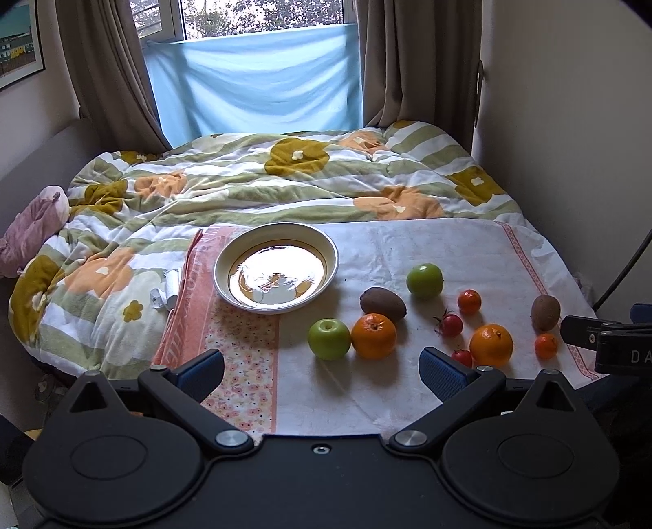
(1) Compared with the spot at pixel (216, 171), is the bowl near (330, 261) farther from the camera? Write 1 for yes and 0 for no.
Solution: 0
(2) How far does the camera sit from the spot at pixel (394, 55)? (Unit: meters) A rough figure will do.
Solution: Approx. 1.04 meters
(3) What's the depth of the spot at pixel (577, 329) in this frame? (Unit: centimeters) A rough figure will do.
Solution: Approx. 14 centimeters
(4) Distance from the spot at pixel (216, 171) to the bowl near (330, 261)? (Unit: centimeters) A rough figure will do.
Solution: Approx. 87 centimeters
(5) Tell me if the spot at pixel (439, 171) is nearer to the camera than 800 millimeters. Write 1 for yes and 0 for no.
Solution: 0
